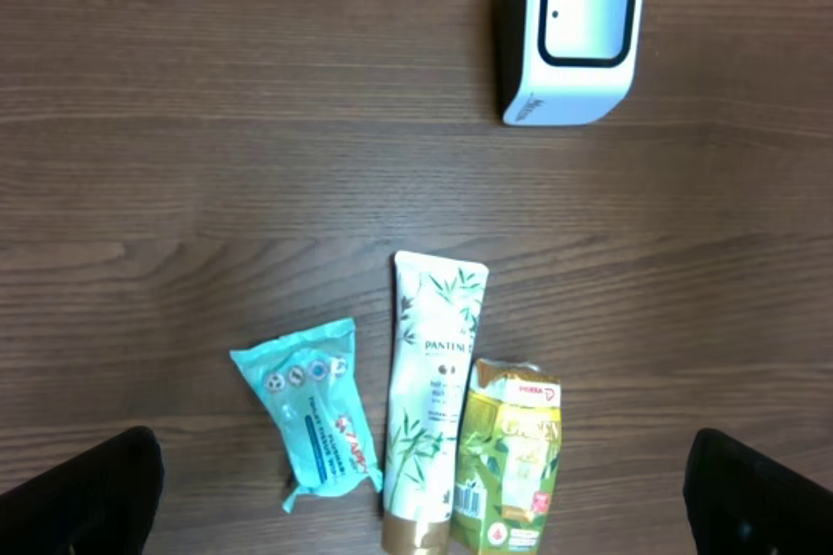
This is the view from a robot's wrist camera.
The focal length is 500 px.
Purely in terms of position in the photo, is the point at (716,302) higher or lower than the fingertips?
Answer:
The point at (716,302) is higher in the photo.
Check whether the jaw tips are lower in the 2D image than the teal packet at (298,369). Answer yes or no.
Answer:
Yes.
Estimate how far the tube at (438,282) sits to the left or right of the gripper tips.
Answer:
Maybe 17 mm to the right.
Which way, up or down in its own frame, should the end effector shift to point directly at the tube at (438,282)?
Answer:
In the gripper's frame, pointing straight at the tube at (438,282) requires the gripper to move down.
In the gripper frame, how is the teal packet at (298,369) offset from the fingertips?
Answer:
It's 80 mm to the left, 134 mm down and 209 mm forward.
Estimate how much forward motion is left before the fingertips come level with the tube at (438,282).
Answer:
Approx. 264 mm.
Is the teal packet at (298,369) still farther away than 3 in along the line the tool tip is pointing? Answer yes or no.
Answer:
Yes.
